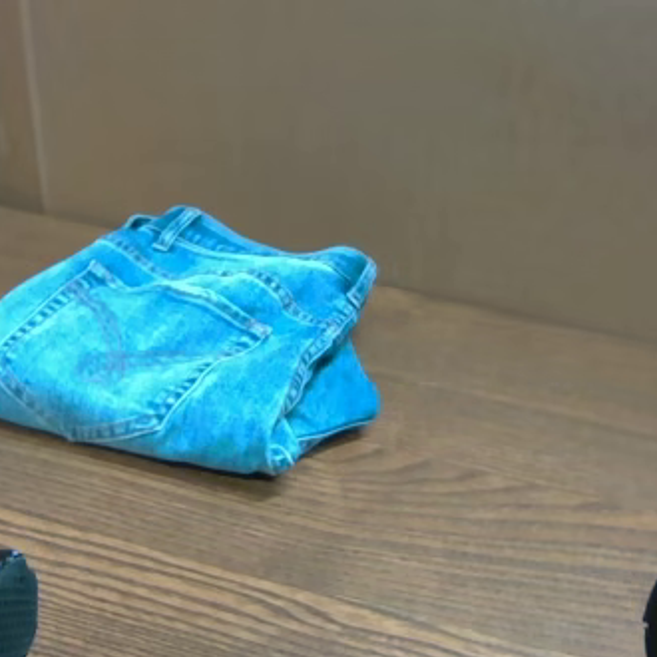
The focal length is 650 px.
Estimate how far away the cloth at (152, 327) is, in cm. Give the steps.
True size ≈ 23.1 cm
Edge pixels: (3, 297), (364, 371)
Size in the image = √((364 - 3)² + (371 - 297)²) = 369 px
Distance = focal length · true size / size in the image = 650 · 23.1 / 369 = 40.7 cm
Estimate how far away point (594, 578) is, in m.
0.33
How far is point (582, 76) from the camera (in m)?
0.49
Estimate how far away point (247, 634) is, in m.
0.28
